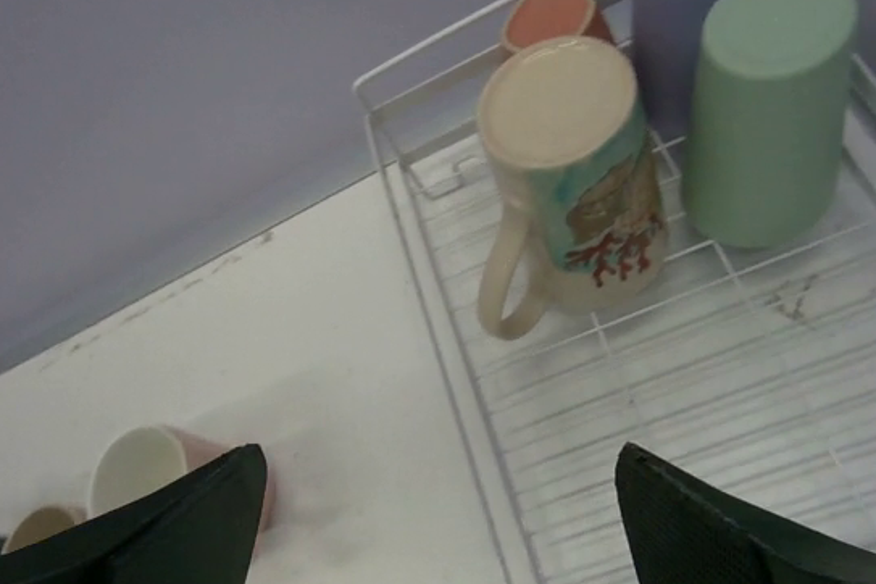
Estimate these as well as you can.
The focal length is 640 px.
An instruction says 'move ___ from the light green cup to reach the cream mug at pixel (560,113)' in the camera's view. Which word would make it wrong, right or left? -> right
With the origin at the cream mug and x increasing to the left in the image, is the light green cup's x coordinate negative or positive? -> negative
